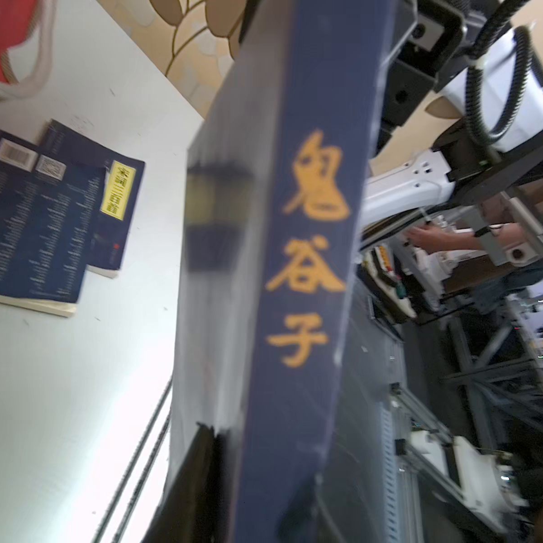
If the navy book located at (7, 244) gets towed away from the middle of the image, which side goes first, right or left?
Left.
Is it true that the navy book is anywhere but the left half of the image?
No.
